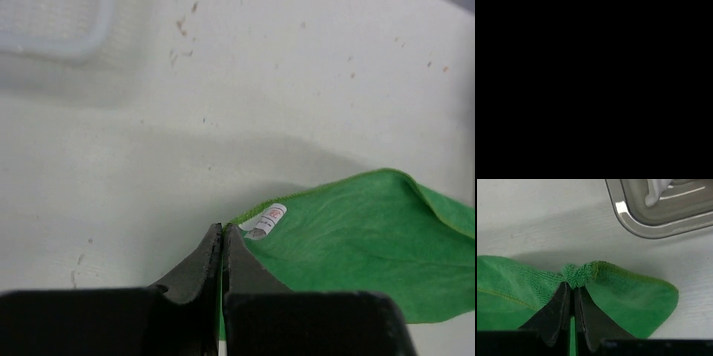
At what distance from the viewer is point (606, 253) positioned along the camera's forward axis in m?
0.364

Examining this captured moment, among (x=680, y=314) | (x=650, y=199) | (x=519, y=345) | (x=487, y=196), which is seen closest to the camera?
(x=519, y=345)

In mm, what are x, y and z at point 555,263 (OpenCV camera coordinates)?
(-60, -5, 380)

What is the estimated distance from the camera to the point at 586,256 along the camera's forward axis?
36.9 centimetres

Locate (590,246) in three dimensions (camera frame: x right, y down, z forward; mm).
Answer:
(-7, -30, 367)

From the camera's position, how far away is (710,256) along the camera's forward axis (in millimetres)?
338

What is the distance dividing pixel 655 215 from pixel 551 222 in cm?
14.8

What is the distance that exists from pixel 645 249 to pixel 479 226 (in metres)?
0.262

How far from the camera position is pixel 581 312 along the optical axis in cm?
9.9

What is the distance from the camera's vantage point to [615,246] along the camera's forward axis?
0.360 m

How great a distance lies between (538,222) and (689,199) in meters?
0.210

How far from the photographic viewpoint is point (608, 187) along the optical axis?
26.5 cm

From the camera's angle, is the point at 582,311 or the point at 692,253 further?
the point at 692,253

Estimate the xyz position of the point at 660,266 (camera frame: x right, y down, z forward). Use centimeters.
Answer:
(8.7, -0.2, 35.1)

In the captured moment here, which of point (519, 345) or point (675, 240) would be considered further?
point (675, 240)

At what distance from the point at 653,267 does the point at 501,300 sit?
0.216 meters

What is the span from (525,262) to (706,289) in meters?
0.258

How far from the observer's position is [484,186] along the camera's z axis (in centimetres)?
38.9

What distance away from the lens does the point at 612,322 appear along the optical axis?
0.090m

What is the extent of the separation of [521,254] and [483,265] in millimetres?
63

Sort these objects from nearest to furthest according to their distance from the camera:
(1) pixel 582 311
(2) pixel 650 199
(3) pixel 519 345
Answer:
(3) pixel 519 345, (1) pixel 582 311, (2) pixel 650 199

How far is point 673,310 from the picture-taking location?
349 millimetres

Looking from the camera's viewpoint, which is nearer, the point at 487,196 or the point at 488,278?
the point at 488,278
